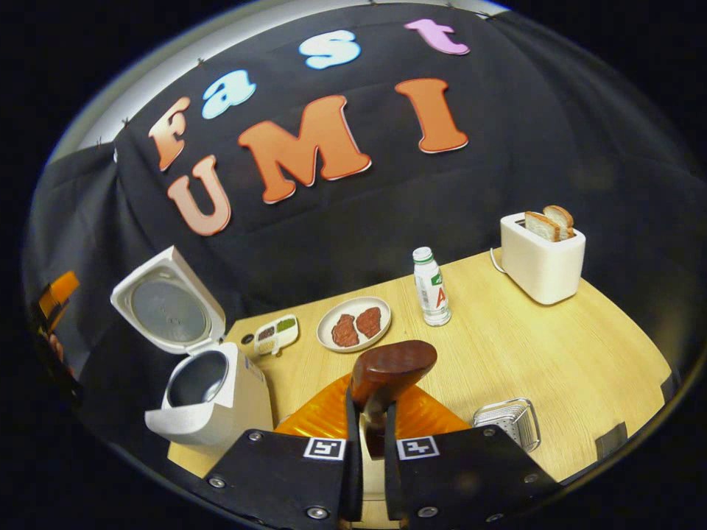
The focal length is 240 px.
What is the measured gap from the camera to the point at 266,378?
1.760 ft

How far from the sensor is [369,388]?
0.084 m

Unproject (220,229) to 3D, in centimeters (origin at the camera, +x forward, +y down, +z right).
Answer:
(76.9, -15.1, -49.3)

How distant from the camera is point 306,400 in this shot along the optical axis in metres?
0.429

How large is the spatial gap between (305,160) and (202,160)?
38.5cm

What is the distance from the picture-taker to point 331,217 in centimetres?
75.2

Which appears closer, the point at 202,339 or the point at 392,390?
the point at 392,390

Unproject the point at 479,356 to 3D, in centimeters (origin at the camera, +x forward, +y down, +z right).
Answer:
(37.5, 19.9, 23.7)

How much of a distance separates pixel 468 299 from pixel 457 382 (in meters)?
0.265

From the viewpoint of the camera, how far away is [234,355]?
16.66 inches

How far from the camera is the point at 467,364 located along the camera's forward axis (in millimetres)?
372

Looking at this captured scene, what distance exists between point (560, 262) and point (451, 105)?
60.1 cm

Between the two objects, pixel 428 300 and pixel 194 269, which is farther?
pixel 194 269

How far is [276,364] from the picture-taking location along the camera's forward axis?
58.7 cm

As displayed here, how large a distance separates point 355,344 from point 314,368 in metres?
0.125

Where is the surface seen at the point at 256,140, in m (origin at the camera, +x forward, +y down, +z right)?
(0.608, -0.444, -0.312)

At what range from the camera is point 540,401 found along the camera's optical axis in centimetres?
22.0

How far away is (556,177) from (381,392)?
97.5cm

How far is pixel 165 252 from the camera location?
0.344 m

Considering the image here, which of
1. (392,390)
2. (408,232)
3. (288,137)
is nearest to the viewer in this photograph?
(392,390)

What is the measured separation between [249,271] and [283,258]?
16.5cm

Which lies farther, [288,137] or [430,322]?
[288,137]

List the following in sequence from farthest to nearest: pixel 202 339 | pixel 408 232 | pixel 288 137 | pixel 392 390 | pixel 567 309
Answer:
1. pixel 408 232
2. pixel 288 137
3. pixel 202 339
4. pixel 567 309
5. pixel 392 390
